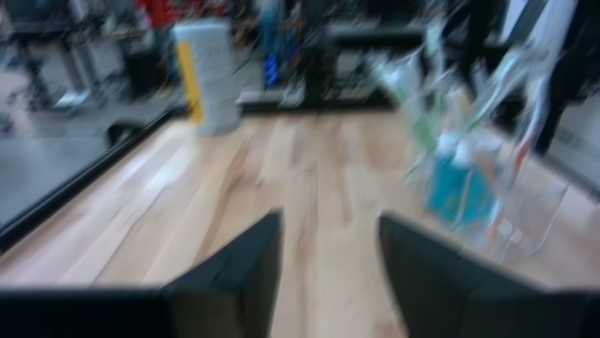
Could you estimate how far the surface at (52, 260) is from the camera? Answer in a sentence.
Its depth is about 340 mm.
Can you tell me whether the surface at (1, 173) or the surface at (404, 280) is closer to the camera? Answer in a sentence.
The surface at (404, 280) is closer.
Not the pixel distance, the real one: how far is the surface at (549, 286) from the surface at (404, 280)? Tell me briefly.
Roughly 295 mm.
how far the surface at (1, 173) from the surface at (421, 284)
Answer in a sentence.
They're about 2838 mm apart.
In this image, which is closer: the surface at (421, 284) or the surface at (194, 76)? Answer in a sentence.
Pretty sure it's the surface at (421, 284).
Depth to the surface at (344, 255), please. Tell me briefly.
Around 326 mm.
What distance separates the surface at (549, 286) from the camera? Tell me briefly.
Estimated at 283 mm.
